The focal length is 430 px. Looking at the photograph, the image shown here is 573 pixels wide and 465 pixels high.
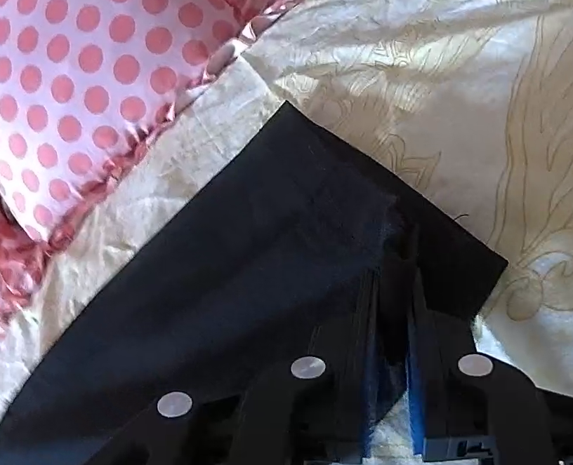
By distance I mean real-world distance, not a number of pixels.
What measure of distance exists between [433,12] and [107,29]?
1.117 feet

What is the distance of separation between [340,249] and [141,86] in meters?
0.353

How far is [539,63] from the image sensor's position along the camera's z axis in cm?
14.1

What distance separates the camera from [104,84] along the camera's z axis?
0.414 m

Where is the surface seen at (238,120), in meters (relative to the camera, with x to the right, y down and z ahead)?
(-0.036, -0.078, 0.303)

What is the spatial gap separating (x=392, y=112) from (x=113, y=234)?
266 millimetres

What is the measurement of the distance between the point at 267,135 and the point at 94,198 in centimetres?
31.7

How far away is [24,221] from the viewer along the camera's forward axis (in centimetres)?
49.1

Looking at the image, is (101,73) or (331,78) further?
(101,73)

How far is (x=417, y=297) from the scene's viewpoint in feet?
0.316

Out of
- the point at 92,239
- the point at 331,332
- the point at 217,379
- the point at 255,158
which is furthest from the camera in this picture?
the point at 92,239

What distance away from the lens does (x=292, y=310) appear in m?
0.164

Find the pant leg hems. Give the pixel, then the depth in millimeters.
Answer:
(323, 221), 176 millimeters

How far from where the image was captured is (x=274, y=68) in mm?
319

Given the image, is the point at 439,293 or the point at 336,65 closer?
the point at 439,293

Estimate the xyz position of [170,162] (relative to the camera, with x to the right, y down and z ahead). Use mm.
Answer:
(-100, -56, 355)

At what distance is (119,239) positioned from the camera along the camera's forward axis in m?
0.336

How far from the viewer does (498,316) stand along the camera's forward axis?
10.5cm
